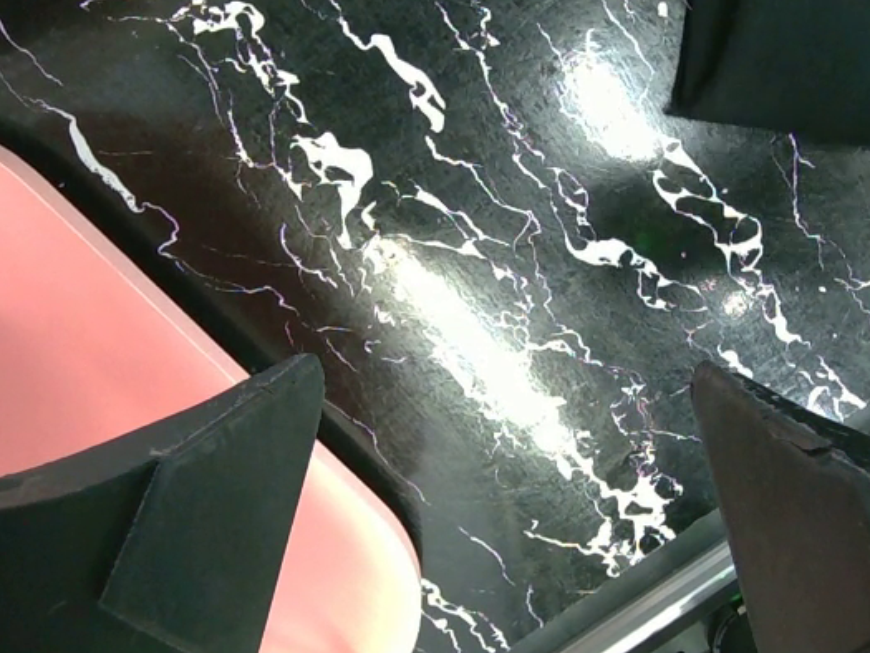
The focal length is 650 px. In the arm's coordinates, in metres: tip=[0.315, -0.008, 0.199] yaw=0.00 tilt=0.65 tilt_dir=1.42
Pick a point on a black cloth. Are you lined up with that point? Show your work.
Black cloth: pixel (865, 17)
Where the gripper would land if lowered straight down: (470, 248)
Offset right in the image ~ 0.198 m
Offset up in the image ~ 0.119 m
Image right, in the arm's axes = (cos(yaw), sin(yaw)) = (cos(0.00), sin(0.00)) = (1.000, 0.000)
Image up, in the arm's axes = (-sin(yaw), cos(yaw)) = (0.000, 1.000)
Move = offset right * image right + offset up * image up = 0.198 * (1.000, 0.000) + 0.119 * (0.000, 1.000) = (0.198, 0.119) m
Goal = tip + move = (0.315, -0.008) + (0.198, 0.119) = (0.513, 0.111) m
Length of the move = sqrt(0.198**2 + 0.119**2) = 0.231 m
Lined up (within 0.02 m)? 0.231 >= 0.02, so no
